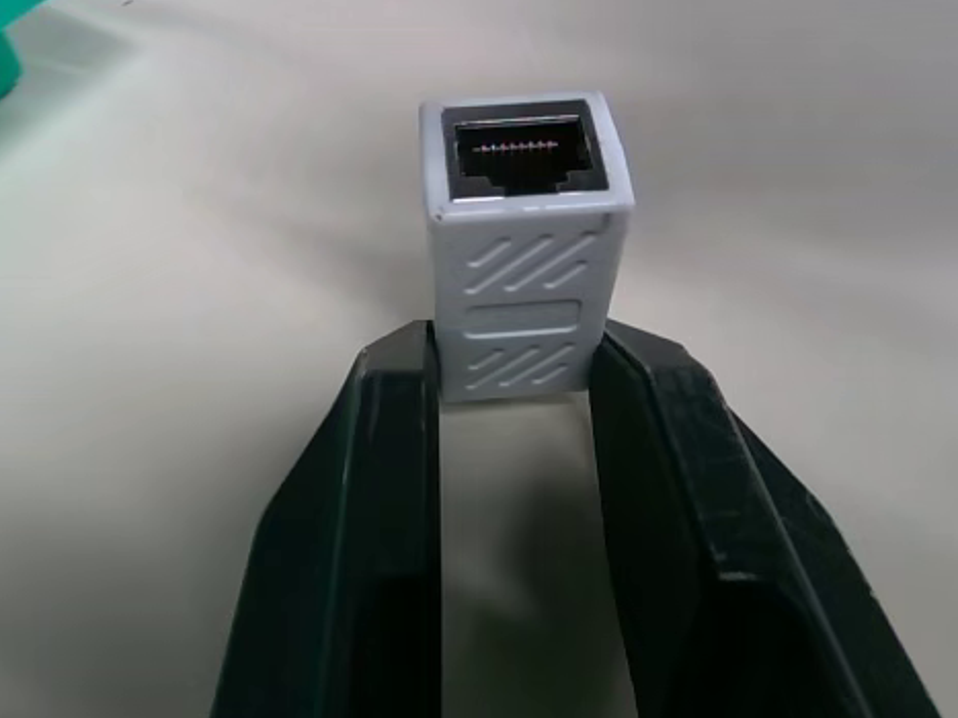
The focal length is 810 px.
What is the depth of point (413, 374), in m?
0.084
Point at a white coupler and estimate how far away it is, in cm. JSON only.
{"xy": [526, 222], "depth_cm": 8.2}
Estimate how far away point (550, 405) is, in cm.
10.7
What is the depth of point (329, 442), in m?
0.075
